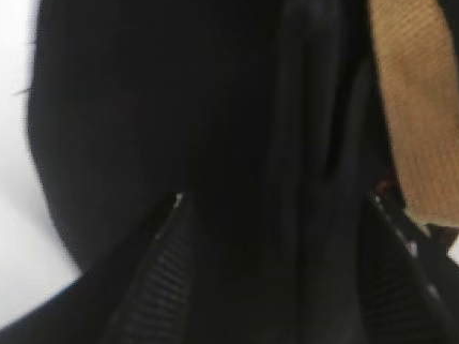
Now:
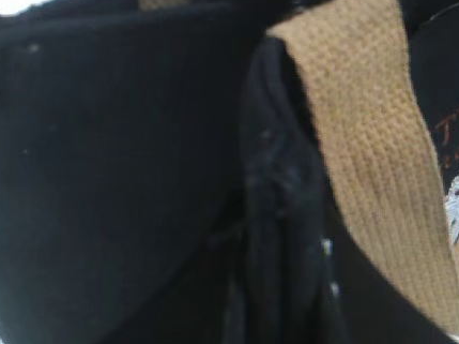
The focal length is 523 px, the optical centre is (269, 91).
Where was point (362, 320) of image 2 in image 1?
on the gripper
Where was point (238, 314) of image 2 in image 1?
on the gripper
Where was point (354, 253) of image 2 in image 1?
on the gripper
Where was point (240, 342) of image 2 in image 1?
on the gripper
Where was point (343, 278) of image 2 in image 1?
on the gripper
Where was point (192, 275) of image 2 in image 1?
on the gripper
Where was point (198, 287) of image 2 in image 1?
on the gripper
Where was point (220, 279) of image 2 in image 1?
on the gripper
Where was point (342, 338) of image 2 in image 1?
on the gripper
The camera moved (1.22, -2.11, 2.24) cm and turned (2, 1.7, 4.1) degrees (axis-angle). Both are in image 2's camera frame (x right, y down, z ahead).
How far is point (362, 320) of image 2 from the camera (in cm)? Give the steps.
In image 1: it moves with the camera, so can't triangulate
Estimated depth ≈ 7.1 cm
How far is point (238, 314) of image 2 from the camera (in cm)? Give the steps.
In image 1: it moves with the camera, so can't triangulate
Estimated depth ≈ 7.1 cm
